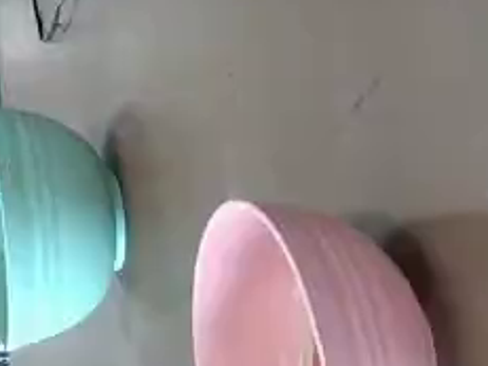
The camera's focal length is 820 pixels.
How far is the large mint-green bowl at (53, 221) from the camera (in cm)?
63.3
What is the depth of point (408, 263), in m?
0.286
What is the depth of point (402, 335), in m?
0.247
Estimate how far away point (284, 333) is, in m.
0.327
